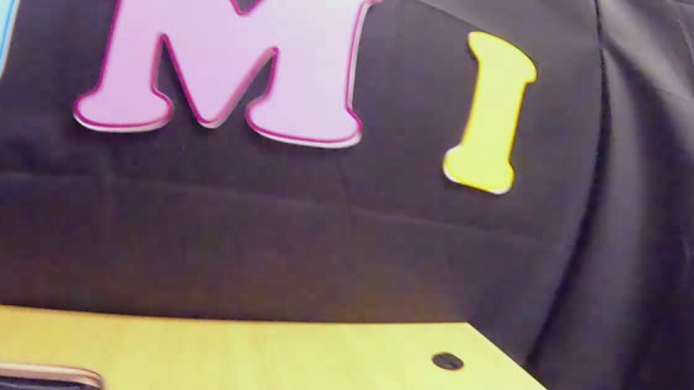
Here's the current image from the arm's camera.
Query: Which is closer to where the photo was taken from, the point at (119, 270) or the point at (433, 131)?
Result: the point at (119, 270)
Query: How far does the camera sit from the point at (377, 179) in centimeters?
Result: 46.7 centimetres
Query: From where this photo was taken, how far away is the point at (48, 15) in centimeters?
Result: 28.3 centimetres
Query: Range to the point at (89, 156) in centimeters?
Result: 34.4 centimetres
